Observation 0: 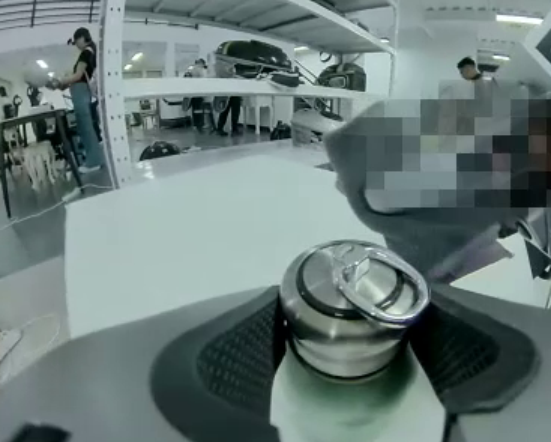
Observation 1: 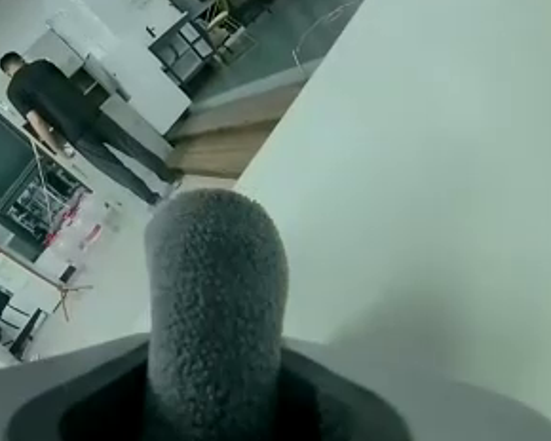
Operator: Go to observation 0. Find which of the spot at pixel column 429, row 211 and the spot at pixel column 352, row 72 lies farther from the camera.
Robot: Probably the spot at pixel column 352, row 72.
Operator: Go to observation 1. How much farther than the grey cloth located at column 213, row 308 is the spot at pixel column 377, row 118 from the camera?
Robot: The spot at pixel column 377, row 118 is farther by 13.4 centimetres.
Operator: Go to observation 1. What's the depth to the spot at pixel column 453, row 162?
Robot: The spot at pixel column 453, row 162 sits about 14.8 centimetres away.
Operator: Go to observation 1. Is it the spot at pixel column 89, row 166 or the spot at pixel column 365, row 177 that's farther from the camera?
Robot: That would be the spot at pixel column 89, row 166.
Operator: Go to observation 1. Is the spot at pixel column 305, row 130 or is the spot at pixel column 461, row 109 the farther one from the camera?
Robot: Probably the spot at pixel column 305, row 130.
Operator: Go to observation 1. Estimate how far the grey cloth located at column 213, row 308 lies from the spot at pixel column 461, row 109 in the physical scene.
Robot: I'd say 18.6 centimetres.
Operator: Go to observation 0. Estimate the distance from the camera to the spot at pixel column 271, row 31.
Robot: Its depth is about 119.2 centimetres.
